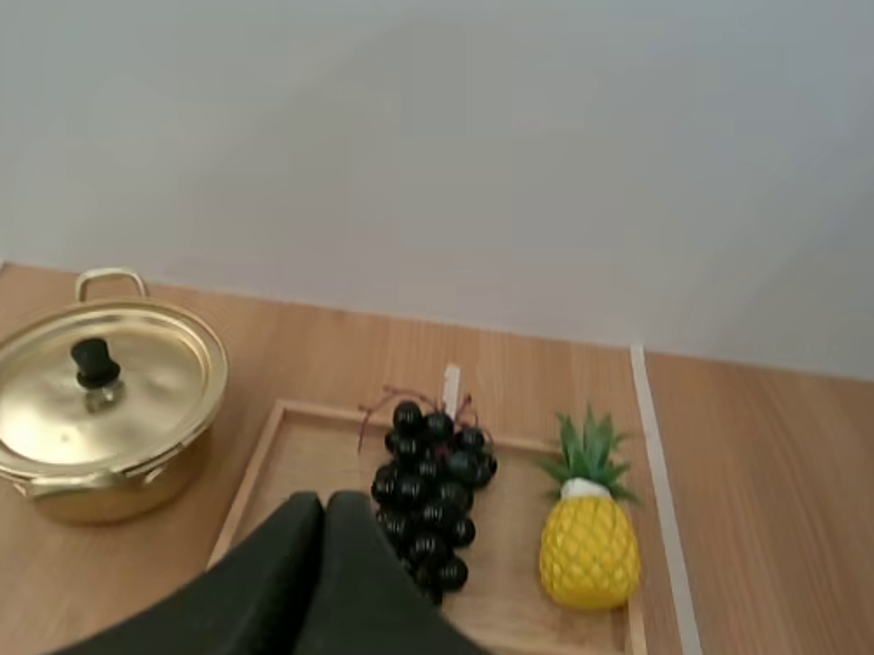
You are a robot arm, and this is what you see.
Find the true width of the gold pot.
=> I'd say 16.8 cm.
what's the real distance the pineapple at (587,549) to the tray at (502,610)
=> About 6.9 cm apart.
